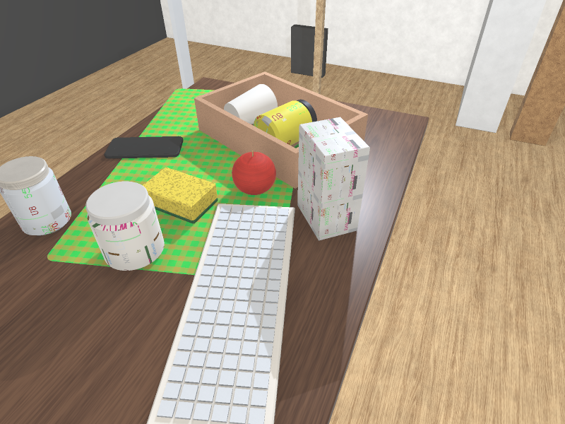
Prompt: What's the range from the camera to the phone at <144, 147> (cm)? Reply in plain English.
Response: Roughly 83.0 centimetres.

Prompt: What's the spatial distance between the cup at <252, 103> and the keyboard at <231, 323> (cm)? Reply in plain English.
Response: That's roughly 50.3 centimetres.

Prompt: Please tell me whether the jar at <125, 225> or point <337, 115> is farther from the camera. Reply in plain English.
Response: Point <337, 115> is farther.

